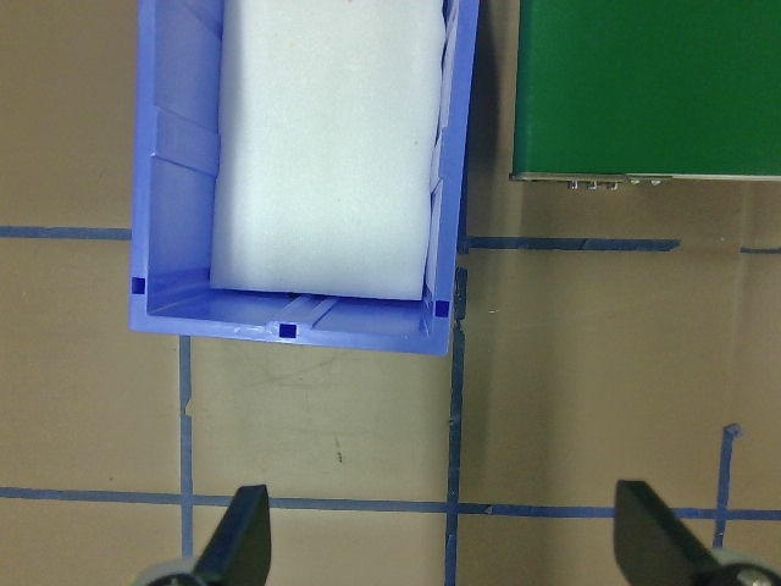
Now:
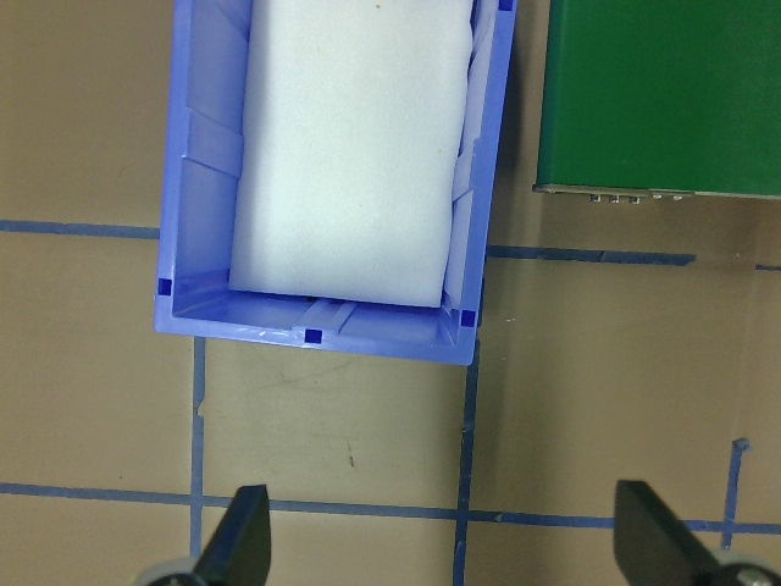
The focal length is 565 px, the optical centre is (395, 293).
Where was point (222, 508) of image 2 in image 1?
[217, 507]
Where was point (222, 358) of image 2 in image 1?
[208, 357]
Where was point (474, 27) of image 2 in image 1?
[446, 17]
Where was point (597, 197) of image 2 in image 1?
[574, 184]
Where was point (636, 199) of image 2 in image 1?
[614, 185]
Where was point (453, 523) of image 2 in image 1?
[443, 516]
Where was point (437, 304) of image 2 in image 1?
[418, 297]
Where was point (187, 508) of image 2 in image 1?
[177, 508]
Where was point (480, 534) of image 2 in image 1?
[471, 527]
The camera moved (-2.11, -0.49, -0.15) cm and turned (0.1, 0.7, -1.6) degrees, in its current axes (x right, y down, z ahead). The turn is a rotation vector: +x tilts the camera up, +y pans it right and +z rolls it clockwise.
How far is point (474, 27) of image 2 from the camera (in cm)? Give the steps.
In image 1: (446, 17)
Lens distortion: small
Corrected for the turn = (446, 17) rotated by (-0.1, -0.7, 1.6) degrees = (447, 20)
Parallax in x = 447 - 474 = -27 px
Pixels from centre = 447 - 395 = 52 px
Depth = (focal length * move right - pixels from centre * move ahead) / parallax = (565 * (-2.11) - 52 * (-0.15)) / (-27) = (-1192.15 - (-7.8)) / (-27) = -1184.35 / (-27) = 43.9 cm
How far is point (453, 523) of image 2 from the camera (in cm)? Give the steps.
In image 1: (443, 516)
Lens distortion: small
Corrected for the turn = (443, 516) rotated by (-0.1, -0.7, 1.6) degrees = (430, 518)
Parallax in x = 430 - 453 = -23 px
Pixels from centre = 430 - 395 = 35 px
Depth = (focal length * move right - pixels from centre * move ahead) / parallax = (565 * (-2.11) - 35 * (-0.15)) / (-23) = (-1192.15 - (-5.25)) / (-23) = -1186.9 / (-23) = 51.6 cm
